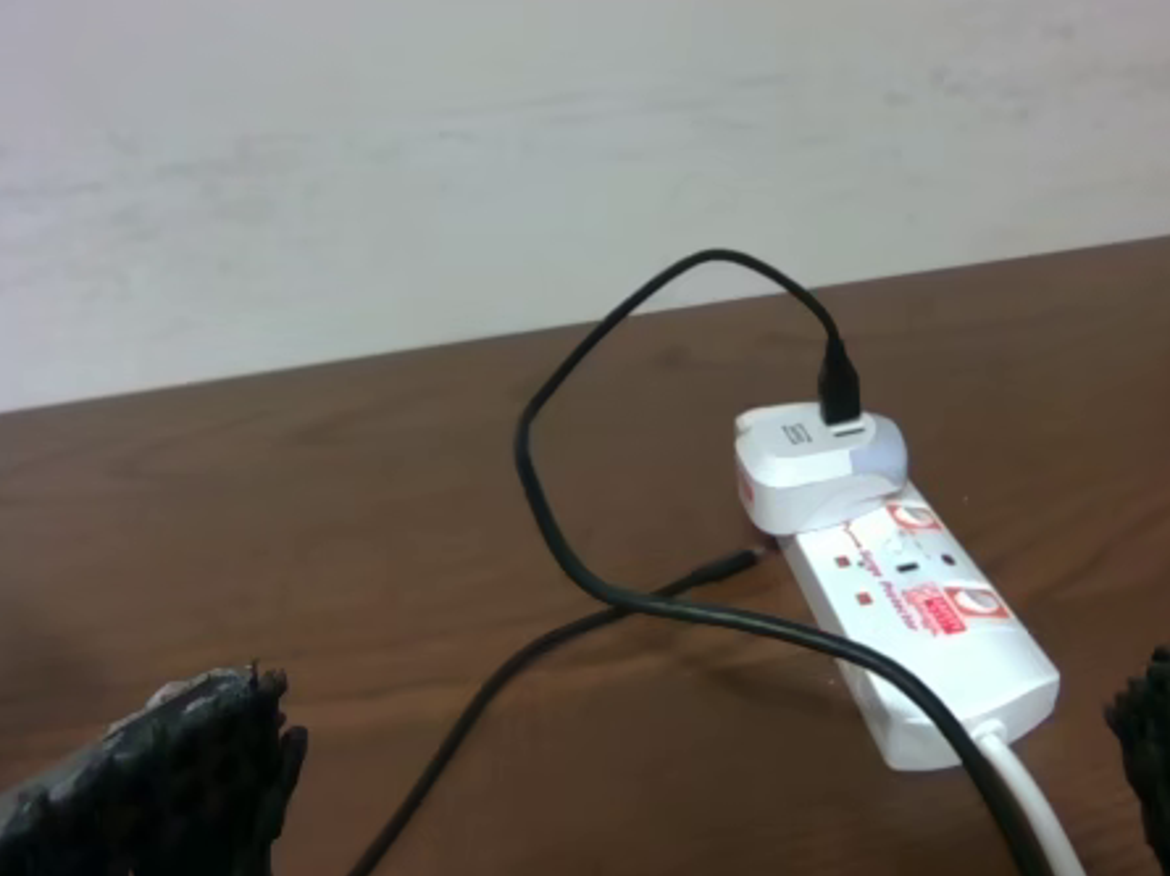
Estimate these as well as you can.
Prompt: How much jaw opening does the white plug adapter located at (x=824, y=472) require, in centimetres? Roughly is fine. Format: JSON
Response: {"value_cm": 7}

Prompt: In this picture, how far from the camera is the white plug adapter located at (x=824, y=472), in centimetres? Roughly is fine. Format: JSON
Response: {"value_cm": 34}

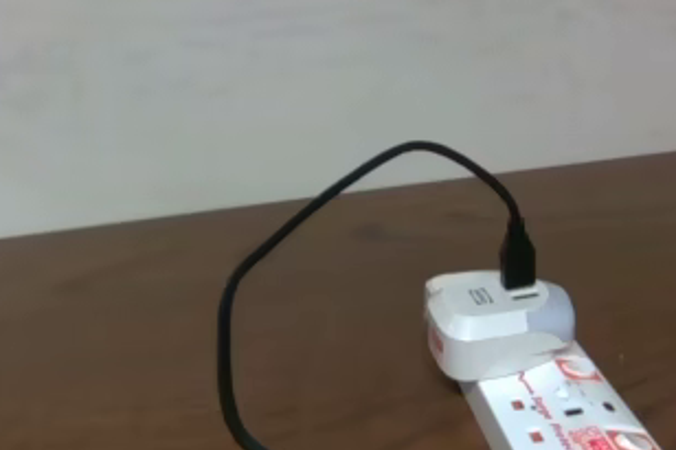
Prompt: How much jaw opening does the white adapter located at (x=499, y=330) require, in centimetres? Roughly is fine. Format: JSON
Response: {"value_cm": 7}

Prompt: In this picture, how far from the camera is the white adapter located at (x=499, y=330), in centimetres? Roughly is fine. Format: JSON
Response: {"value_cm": 33}

